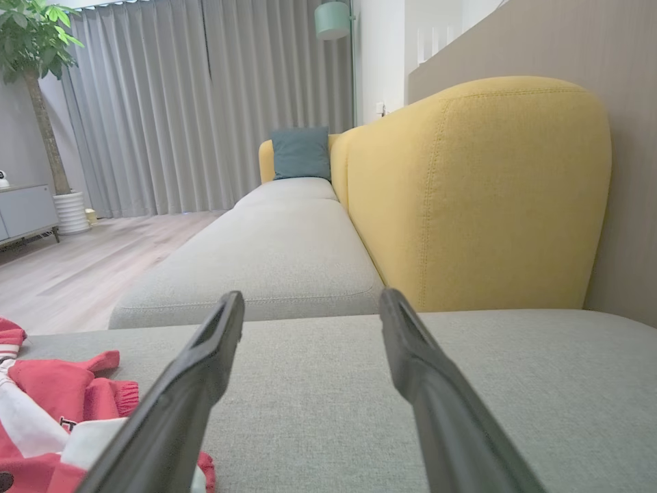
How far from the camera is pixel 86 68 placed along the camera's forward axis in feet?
10.96

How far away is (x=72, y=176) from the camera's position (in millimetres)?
3337

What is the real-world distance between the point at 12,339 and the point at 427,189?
608mm

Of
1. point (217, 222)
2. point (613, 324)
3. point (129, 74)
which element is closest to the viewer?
point (613, 324)

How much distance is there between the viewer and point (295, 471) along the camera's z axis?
216 millimetres

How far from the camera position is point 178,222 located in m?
3.19

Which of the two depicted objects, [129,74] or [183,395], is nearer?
[183,395]

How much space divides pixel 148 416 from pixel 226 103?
391.8 cm

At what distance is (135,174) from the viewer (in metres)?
3.62

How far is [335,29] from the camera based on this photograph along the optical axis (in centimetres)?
293.1

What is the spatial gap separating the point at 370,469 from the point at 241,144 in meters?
3.76

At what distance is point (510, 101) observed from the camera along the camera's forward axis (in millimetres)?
504

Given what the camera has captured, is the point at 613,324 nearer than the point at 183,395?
No

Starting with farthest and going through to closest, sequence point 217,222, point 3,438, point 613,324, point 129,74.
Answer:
point 129,74 → point 217,222 → point 613,324 → point 3,438

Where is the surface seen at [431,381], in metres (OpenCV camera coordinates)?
(0.022, 0.029, 0.073)

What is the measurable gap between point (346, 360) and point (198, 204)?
3.76 m

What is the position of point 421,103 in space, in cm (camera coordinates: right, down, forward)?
(16.7, -25.7, 63.8)

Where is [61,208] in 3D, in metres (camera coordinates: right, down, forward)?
(-2.375, -0.344, 2.852)

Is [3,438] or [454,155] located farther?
[454,155]

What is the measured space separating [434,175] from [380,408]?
14.53 inches

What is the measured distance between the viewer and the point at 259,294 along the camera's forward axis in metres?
0.62

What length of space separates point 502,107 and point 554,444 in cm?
43.7

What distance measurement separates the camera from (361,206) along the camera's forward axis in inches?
44.14
